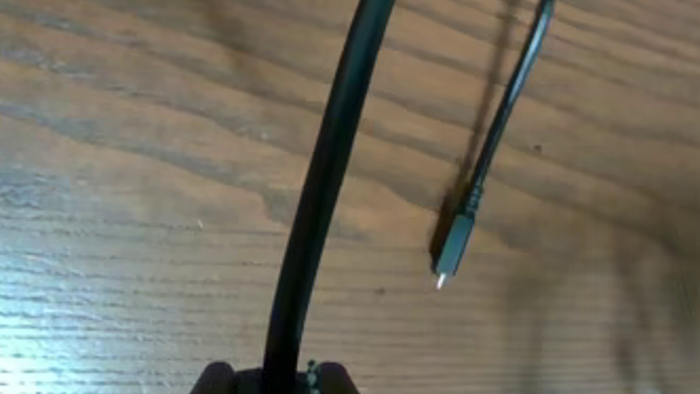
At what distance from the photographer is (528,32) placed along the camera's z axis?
0.768 feet

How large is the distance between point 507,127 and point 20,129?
15.6cm

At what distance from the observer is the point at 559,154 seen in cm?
25.5

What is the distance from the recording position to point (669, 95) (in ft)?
0.900

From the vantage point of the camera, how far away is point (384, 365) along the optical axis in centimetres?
24.2

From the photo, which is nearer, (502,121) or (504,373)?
(502,121)

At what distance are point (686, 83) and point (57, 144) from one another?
0.233 m

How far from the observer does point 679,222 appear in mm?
296

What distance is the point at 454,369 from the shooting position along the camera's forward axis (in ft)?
0.847

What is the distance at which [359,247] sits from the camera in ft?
0.736

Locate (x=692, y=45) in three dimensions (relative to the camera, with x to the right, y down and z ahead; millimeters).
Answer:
(130, -58, 273)

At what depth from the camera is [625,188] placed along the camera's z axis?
0.905 feet

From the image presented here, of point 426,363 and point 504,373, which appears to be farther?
point 504,373

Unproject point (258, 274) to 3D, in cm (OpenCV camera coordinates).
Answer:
(-2.9, 2.4, 20.9)

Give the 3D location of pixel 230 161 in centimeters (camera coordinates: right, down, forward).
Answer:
(-3.5, -1.0, 19.5)

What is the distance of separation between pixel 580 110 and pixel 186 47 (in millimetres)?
147

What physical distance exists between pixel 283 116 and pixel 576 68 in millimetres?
112

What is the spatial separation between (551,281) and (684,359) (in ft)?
0.317

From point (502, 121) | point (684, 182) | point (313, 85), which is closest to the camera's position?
point (313, 85)

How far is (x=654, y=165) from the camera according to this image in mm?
280

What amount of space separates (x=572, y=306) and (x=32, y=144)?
0.682 feet

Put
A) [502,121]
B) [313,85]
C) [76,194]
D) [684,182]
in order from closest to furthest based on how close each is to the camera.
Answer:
1. [76,194]
2. [313,85]
3. [502,121]
4. [684,182]

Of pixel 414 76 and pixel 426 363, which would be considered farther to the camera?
pixel 426 363
